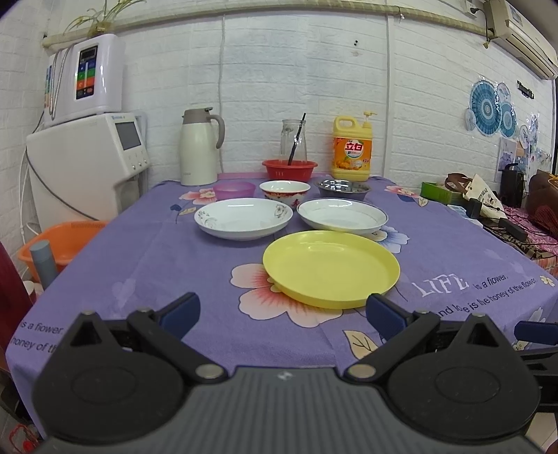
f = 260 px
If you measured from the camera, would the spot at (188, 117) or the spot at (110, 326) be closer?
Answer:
the spot at (110, 326)
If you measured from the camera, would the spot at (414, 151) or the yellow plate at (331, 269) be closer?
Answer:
the yellow plate at (331, 269)
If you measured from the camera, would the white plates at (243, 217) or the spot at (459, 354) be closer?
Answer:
the spot at (459, 354)
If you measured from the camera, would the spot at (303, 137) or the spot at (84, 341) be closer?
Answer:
the spot at (84, 341)
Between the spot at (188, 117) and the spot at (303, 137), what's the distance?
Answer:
38.8 cm
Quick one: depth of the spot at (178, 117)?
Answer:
83.9 cm
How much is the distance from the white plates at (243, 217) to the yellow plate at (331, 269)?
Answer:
23.3 cm
